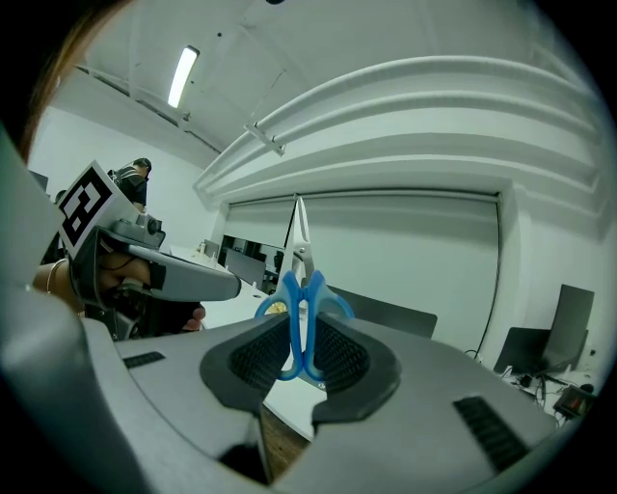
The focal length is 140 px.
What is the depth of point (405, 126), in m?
0.710
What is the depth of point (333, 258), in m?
1.203
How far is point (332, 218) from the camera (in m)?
1.288
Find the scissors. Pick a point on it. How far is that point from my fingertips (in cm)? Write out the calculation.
Where the fingertips would meet: pixel (298, 312), depth ≈ 10.7 cm
Scissors: pixel (315, 290), depth ≈ 10.7 cm
Forward = object depth - fingertip depth = 10.7 - 10.7 = 0.0 cm
Right of the fingertips ≈ 1.3 cm
Down from the fingertips ≈ -1.8 cm
Distance = sqrt(forward^2 + right^2 + down^2) = sqrt(0.0^2 + 1.3^2 + (-1.8)^2) = 2.2 cm
